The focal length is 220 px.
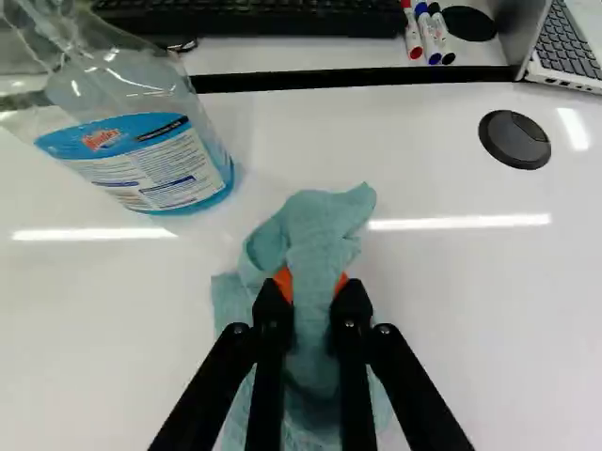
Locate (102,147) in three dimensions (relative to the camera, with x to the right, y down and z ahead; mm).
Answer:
(-130, -54, 139)

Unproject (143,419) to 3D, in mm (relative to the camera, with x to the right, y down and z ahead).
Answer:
(-131, 147, 172)

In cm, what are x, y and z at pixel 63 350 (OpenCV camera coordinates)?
(-21.2, 10.1, 18.6)

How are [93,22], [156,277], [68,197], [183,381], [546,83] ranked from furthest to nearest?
1. [546,83]
2. [68,197]
3. [156,277]
4. [183,381]
5. [93,22]

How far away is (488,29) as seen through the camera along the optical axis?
33.0 cm

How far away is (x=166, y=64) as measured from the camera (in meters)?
0.14

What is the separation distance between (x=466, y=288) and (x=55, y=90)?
0.33 m

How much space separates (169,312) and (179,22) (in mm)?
374

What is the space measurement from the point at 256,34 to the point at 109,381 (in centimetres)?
44.2

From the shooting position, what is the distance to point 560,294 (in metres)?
0.21

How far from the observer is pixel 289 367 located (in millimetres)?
112

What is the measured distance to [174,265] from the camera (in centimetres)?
21.4

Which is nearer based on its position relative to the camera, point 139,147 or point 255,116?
point 139,147

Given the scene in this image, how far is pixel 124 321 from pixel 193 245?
0.282 ft

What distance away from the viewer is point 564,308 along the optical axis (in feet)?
0.68

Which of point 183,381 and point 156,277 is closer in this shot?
point 183,381

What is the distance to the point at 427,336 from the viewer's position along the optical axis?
199 millimetres

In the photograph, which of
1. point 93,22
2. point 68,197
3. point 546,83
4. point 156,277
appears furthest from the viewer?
point 546,83

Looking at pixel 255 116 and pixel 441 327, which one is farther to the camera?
pixel 255 116

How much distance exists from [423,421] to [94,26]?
247 millimetres

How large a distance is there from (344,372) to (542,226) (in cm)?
27.7

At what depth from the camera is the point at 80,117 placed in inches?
4.81

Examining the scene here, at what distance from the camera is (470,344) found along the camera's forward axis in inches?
7.75
